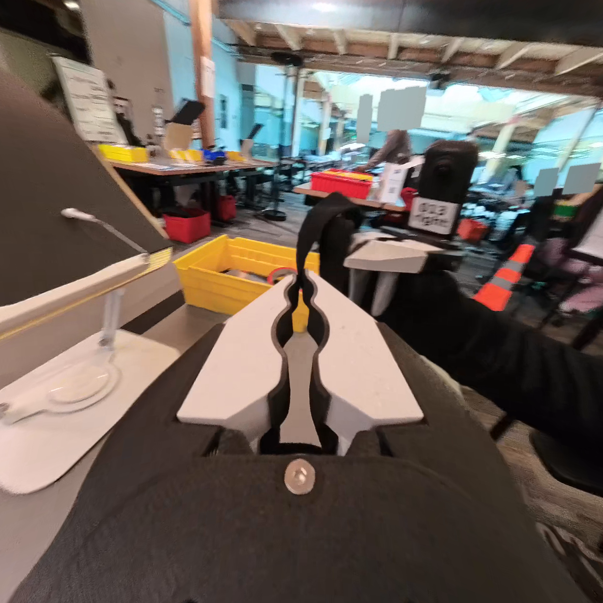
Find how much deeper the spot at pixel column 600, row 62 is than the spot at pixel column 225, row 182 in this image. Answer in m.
Around 0.93 metres
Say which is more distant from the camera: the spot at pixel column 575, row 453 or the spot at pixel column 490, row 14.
The spot at pixel column 490, row 14
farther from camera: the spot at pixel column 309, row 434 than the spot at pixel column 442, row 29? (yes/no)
No
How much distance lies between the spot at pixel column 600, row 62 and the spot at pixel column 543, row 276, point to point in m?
Around 6.06 metres
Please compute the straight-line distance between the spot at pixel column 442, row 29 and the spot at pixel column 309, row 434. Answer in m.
Around 4.65 metres
